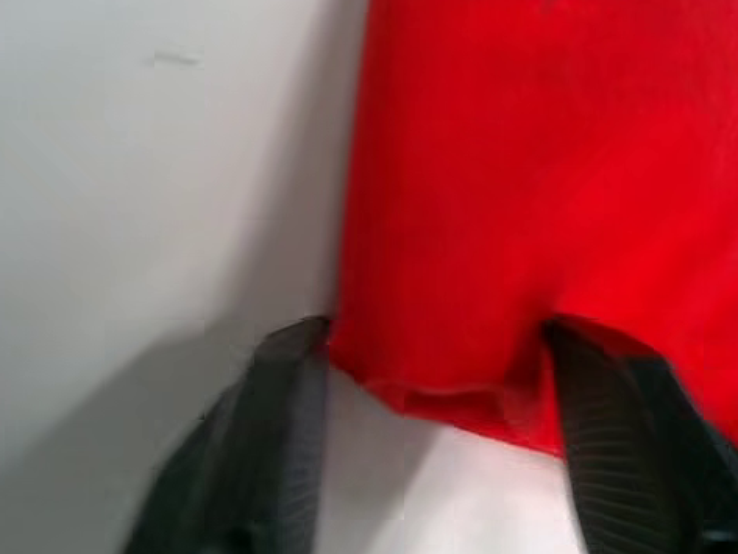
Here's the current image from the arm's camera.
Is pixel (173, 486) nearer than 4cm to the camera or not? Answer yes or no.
No.
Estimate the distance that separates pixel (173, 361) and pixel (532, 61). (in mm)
It's about 84mm.
